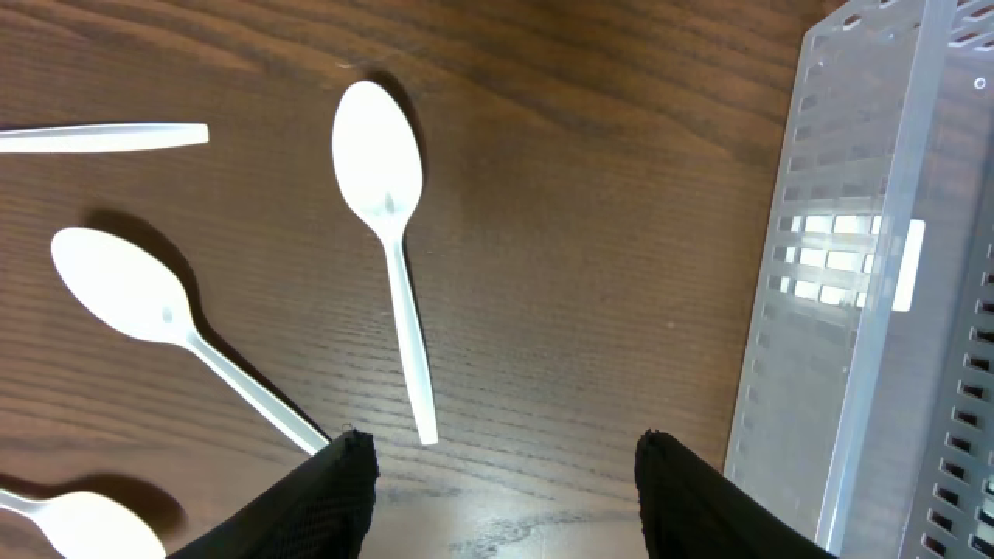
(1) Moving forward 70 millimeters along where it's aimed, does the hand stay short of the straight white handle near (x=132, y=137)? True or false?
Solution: true
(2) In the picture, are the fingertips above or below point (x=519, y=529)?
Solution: above
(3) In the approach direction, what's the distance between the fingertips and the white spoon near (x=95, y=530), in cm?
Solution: 9.1
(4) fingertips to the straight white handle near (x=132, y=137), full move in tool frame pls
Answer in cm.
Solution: left: 16.4 / up: 3.2 / forward: 15.6
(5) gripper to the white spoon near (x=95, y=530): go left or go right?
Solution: left
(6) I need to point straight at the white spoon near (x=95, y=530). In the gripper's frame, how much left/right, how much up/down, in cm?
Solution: left: 19.5 / down: 14.1
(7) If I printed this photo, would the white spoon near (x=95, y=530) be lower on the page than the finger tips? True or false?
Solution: true
